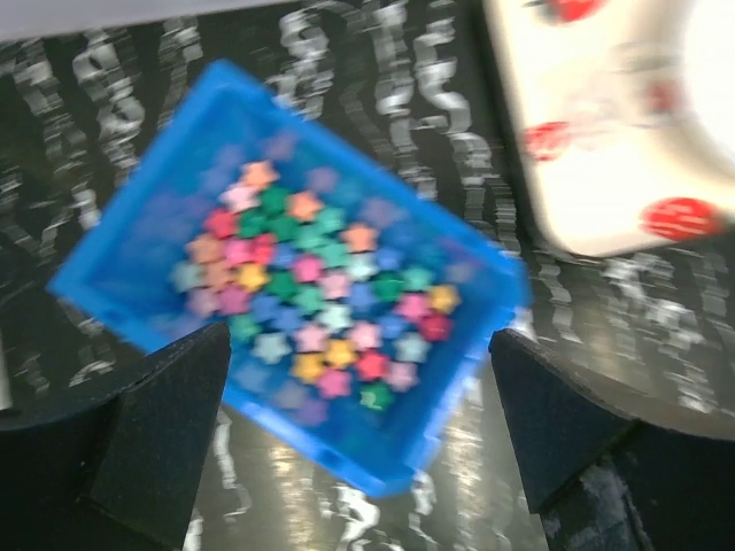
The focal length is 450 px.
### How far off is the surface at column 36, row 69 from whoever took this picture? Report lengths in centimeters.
34.6 centimeters

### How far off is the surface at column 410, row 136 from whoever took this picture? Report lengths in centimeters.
36.6 centimeters

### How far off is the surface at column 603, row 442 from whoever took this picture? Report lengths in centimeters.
8.1 centimeters

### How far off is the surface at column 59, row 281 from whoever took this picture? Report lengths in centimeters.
23.0 centimeters

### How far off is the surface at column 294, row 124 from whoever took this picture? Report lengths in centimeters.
24.9 centimeters

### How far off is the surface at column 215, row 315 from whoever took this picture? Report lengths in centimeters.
33.4 centimeters

